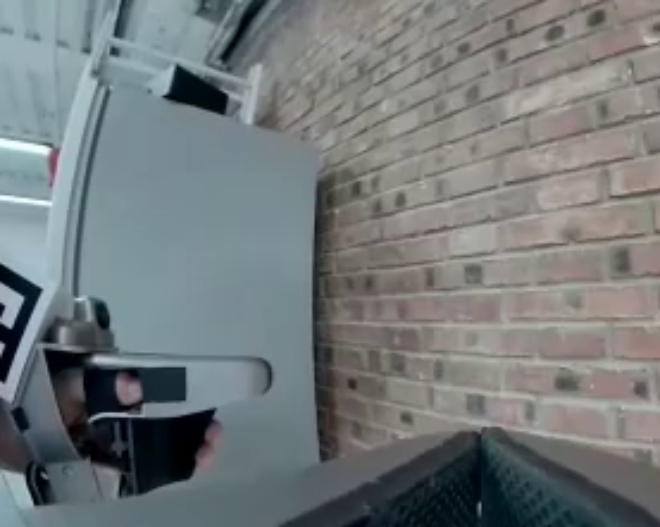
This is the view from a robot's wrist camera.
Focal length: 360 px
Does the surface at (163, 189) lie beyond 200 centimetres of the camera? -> no
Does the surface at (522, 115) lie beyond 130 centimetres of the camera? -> no
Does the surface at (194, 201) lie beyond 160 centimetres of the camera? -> no
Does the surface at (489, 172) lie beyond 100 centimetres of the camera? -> no
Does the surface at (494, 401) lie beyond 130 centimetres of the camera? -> no
